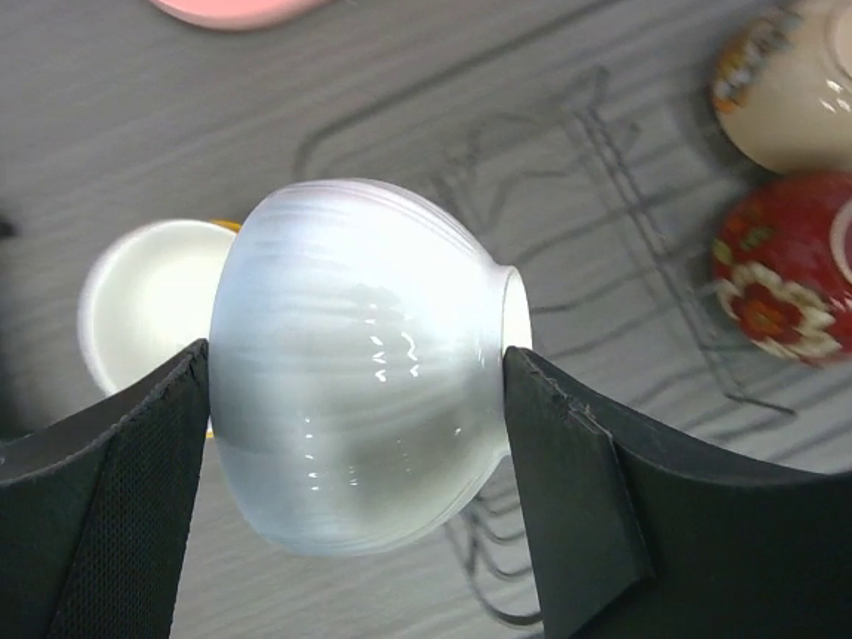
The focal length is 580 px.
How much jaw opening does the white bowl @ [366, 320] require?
Roughly 7 cm.
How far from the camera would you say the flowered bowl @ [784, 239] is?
Estimated at 31 cm.
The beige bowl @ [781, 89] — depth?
Its depth is about 32 cm.
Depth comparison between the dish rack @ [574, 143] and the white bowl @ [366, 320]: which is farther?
My answer is the dish rack.
